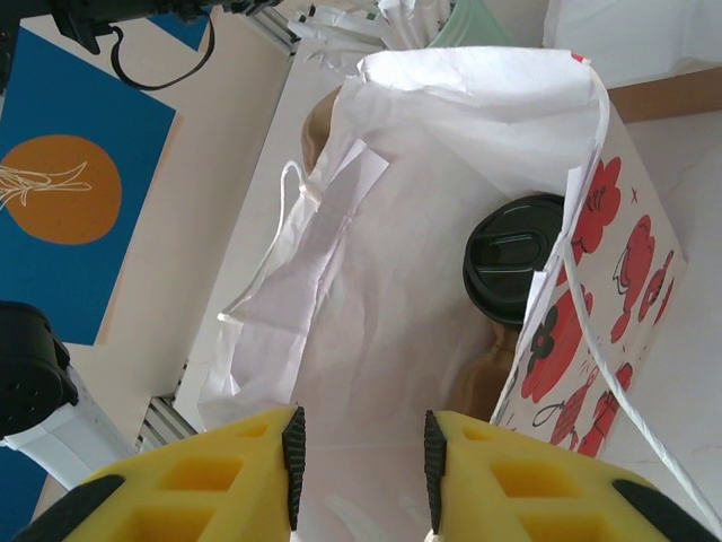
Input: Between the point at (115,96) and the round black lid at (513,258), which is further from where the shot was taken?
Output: the point at (115,96)
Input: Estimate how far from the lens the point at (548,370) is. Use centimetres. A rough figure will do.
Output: approximately 19 cm
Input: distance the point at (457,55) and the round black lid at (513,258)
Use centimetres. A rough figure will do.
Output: approximately 14 cm
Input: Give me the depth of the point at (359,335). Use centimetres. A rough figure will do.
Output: approximately 29 cm
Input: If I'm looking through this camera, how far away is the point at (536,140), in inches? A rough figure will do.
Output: approximately 8 in
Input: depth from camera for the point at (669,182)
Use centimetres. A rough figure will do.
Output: approximately 34 cm
